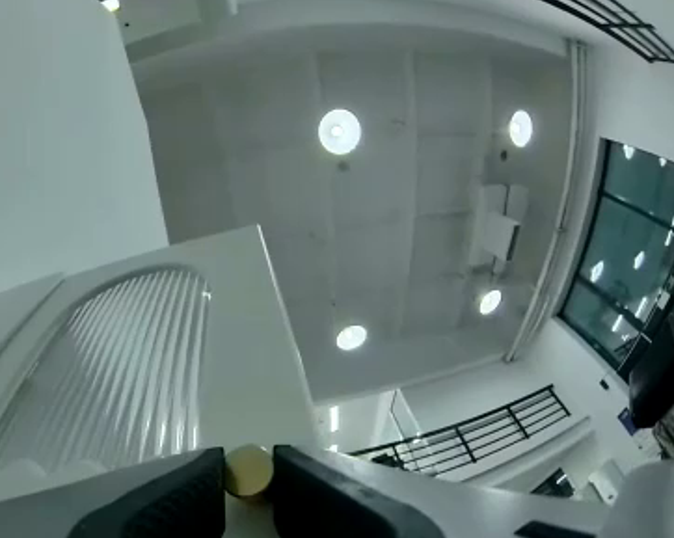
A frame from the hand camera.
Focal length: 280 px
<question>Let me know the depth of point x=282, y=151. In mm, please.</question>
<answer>4597 millimeters</answer>
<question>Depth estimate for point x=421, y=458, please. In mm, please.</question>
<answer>4871 millimeters</answer>
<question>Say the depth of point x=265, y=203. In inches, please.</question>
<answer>193.3 inches</answer>
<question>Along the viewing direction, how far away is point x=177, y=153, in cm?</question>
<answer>404.6 centimeters</answer>
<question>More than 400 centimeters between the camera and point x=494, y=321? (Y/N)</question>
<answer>Y</answer>
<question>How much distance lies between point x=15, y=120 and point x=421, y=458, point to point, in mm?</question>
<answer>6561 millimeters</answer>
